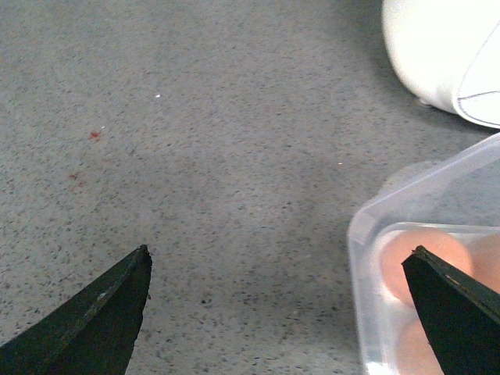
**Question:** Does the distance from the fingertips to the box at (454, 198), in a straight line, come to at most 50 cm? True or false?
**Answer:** true

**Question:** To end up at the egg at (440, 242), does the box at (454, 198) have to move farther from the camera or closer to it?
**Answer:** closer

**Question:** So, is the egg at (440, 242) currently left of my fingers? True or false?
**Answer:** false

